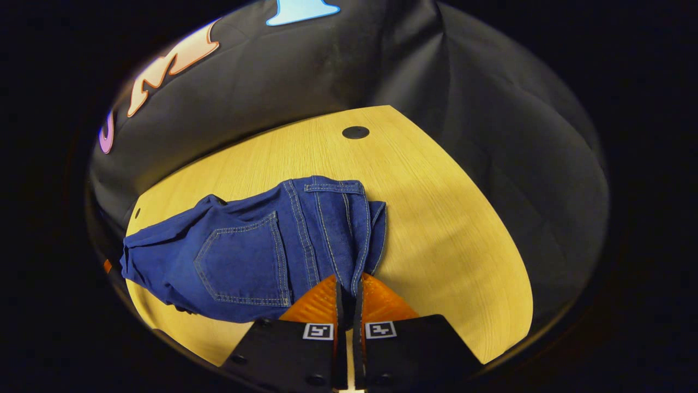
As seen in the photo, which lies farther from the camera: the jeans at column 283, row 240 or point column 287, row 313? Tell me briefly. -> The jeans at column 283, row 240.
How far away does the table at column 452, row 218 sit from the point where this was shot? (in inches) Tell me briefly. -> Roughly 7.0 in.
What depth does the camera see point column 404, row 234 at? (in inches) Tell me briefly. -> I'd say 6.9 in.
